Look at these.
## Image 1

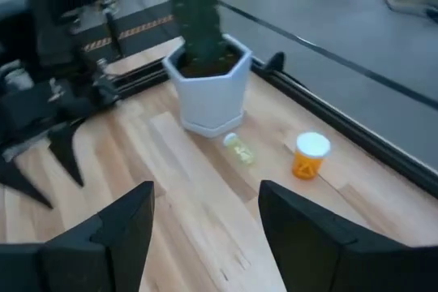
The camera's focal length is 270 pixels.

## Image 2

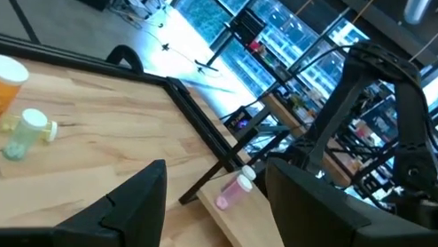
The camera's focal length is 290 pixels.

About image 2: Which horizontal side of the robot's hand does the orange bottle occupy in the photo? left
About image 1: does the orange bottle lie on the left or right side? right
